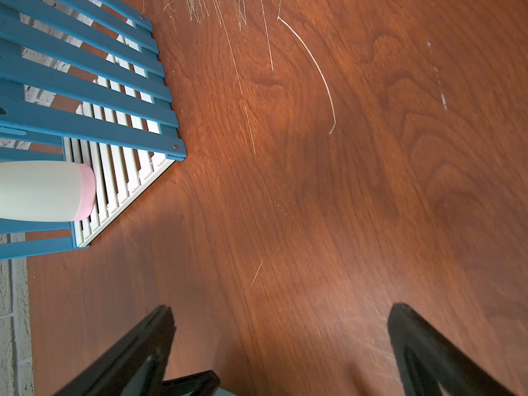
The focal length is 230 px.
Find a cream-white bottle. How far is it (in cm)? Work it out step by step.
Pixel: (47, 191)
Edges: (31, 161), (31, 220)
Span in the image = 220 - 161 = 59 px
Physical span ~ 7.7 cm
Distance = focal length * physical span / span in the image = 230 * 7.7 / 59 = 30.0 cm
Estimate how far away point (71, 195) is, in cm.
33.6
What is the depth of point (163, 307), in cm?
9.3
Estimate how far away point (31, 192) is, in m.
0.306
